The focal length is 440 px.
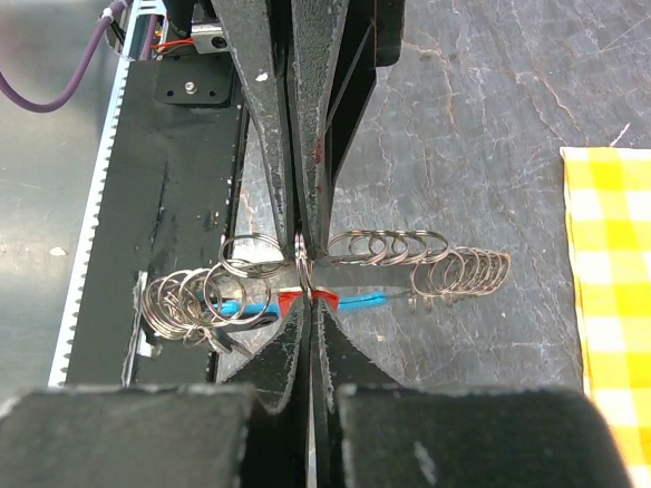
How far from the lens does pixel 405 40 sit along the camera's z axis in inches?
16.30

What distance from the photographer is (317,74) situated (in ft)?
0.372

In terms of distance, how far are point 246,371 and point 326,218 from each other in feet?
0.198

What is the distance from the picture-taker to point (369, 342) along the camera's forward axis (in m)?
0.333

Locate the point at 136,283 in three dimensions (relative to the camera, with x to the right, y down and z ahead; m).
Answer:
(-0.155, 0.032, 0.353)

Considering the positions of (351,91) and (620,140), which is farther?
(620,140)

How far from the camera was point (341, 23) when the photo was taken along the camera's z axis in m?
0.110

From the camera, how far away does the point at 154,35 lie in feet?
1.422

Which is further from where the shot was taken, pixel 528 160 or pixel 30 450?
pixel 528 160

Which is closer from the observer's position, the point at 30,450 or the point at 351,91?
the point at 30,450

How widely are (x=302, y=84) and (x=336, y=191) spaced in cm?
25.6

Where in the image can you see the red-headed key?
(285,304)

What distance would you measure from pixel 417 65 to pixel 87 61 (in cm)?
31.0

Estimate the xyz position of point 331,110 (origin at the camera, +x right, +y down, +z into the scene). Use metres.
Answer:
(0.002, -0.040, 0.130)

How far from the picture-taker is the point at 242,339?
1.111 feet

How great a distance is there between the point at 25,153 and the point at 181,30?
0.185 metres

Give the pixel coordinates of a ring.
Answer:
(298, 251)

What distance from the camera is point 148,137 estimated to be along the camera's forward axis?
39.3cm

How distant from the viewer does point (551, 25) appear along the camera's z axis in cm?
41.1
